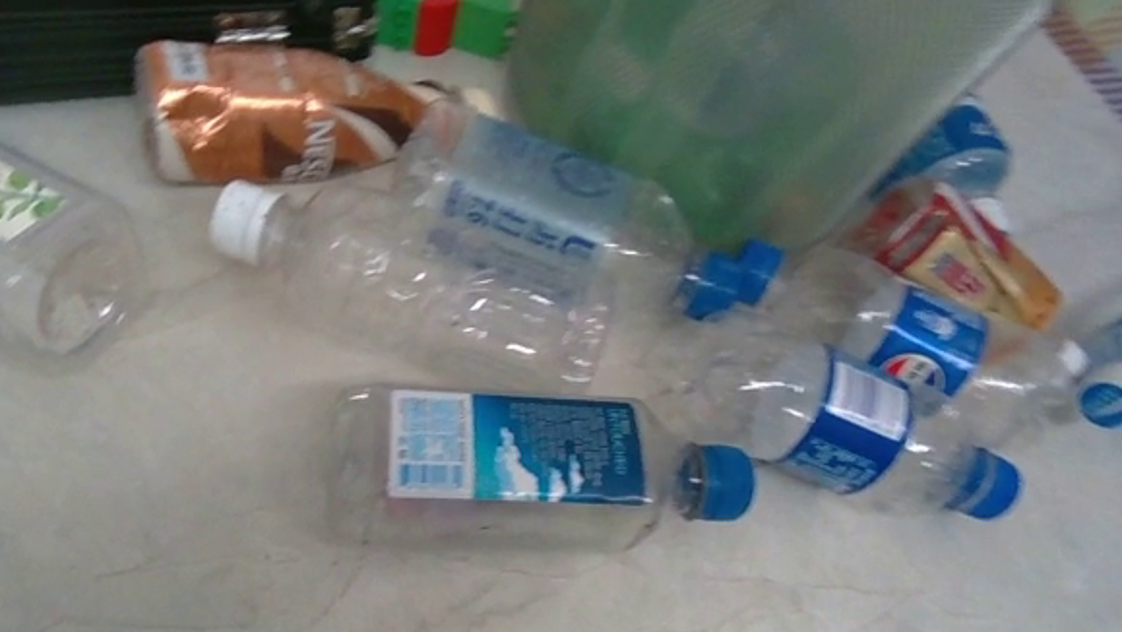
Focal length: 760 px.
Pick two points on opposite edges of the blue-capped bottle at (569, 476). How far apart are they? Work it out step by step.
Actual span ≈ 15.9 cm
Endpoints: (332, 462), (752, 487)
Span in pixels = √((752 - 332)² + (487 - 462)²) = 421 px
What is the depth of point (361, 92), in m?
0.339
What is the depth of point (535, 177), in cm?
32.6
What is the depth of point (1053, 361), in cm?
34.8
